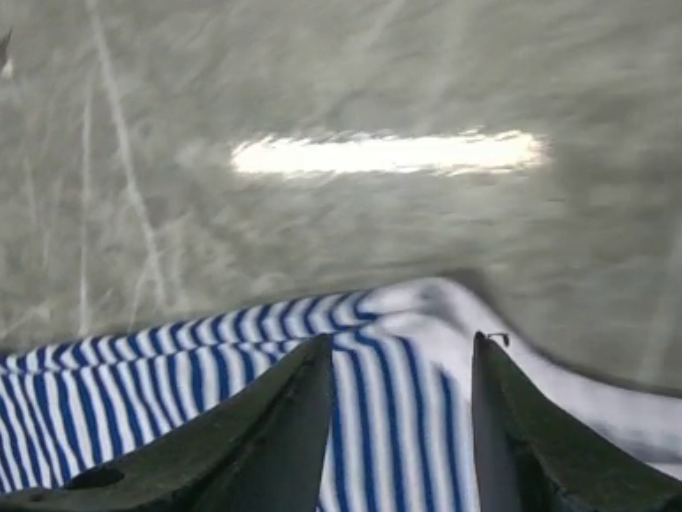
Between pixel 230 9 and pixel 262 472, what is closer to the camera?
pixel 262 472

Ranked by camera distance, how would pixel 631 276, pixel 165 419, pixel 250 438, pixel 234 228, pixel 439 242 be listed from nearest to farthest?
pixel 250 438, pixel 631 276, pixel 439 242, pixel 234 228, pixel 165 419

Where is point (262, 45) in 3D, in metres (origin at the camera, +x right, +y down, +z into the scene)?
(-0.023, -0.064, 0.217)

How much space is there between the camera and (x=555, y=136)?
181mm

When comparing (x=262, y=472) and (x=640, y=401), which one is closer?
(x=262, y=472)

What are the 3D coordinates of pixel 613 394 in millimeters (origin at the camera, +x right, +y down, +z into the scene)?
(76, 39, 185)

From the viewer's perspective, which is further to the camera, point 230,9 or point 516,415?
point 230,9

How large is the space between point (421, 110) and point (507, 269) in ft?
0.169

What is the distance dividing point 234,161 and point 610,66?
11.9 centimetres

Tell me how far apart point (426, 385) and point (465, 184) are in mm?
63

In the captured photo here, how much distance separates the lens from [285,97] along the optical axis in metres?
0.216

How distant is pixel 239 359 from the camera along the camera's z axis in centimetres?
24.2

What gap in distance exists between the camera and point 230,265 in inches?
9.34

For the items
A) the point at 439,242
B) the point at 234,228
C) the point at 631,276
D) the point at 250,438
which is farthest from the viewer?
the point at 234,228

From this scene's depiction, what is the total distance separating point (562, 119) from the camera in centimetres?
17.9

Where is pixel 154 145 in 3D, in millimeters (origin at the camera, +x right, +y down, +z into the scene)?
(-62, -37, 243)

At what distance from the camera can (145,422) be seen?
26.9 cm

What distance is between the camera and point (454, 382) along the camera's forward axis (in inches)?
8.14

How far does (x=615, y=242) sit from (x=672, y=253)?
0.015 metres

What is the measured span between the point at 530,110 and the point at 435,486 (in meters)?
0.119

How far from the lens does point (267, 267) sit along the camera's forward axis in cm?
23.1

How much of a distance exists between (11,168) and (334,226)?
13.7 cm

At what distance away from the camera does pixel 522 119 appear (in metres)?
0.184
